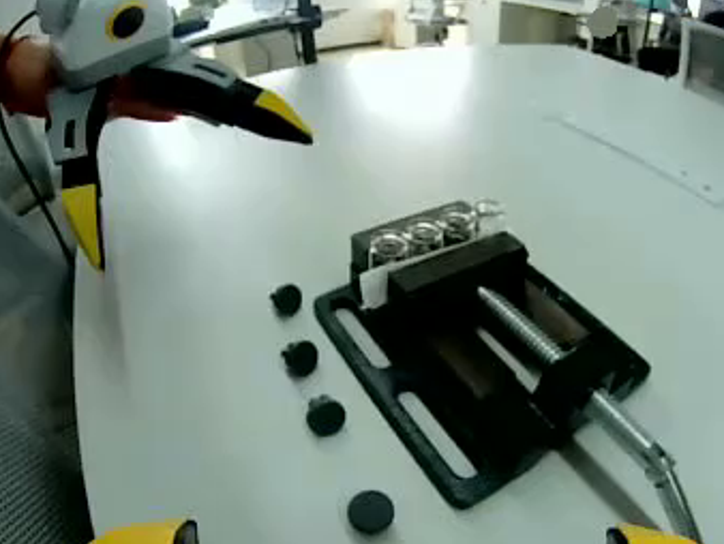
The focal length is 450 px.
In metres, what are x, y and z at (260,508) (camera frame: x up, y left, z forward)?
(-0.103, 0.047, 0.178)

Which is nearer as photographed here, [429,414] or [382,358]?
[429,414]

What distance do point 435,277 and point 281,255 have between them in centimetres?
14.0

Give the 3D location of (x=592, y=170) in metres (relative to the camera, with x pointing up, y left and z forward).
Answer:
(0.112, -0.238, 0.426)

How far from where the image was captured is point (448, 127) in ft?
1.701

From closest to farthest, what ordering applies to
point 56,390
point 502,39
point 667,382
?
point 667,382, point 56,390, point 502,39

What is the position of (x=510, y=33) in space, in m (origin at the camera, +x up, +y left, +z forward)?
(2.170, -1.279, 3.517)

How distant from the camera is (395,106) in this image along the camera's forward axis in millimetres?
591

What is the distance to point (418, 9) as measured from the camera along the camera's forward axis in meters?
4.039

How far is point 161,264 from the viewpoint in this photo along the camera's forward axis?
0.330 meters

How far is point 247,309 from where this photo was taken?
282 millimetres

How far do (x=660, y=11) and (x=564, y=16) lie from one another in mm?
945

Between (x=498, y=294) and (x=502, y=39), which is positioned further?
(x=502, y=39)

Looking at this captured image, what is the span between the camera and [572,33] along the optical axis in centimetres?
365.2

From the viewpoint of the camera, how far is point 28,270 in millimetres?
301

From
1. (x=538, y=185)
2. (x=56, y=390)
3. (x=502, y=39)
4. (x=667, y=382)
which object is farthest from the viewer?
(x=502, y=39)

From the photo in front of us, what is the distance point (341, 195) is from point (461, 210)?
0.146m

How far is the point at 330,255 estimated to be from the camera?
1.054 ft

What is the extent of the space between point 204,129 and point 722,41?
2.010m

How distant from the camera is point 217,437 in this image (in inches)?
8.22

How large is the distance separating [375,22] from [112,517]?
524.8 cm

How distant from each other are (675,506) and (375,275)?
0.178 m

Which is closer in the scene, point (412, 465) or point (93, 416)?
point (412, 465)
